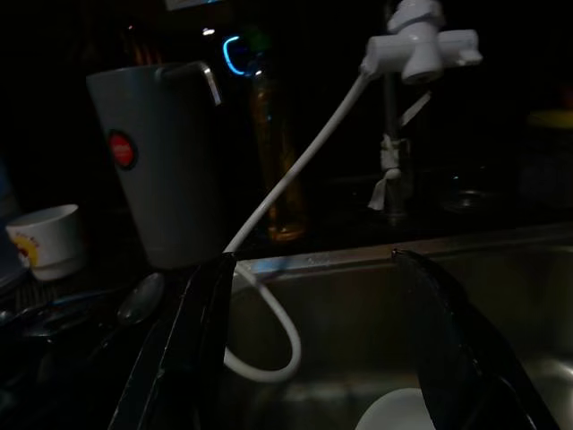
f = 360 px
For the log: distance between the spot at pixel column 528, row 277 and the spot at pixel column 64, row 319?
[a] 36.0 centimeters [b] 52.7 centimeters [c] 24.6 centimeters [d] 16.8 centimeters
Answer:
[b] 52.7 centimeters
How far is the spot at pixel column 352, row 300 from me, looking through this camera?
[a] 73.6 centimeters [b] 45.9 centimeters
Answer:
[b] 45.9 centimeters
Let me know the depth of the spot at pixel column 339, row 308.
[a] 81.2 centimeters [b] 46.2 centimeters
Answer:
[b] 46.2 centimeters
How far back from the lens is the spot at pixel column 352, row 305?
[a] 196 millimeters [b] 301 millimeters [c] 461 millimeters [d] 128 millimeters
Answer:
[c] 461 millimeters
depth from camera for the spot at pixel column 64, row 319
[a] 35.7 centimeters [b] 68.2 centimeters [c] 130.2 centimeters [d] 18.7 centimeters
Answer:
[a] 35.7 centimeters
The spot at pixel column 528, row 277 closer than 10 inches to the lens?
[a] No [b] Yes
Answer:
[a] No
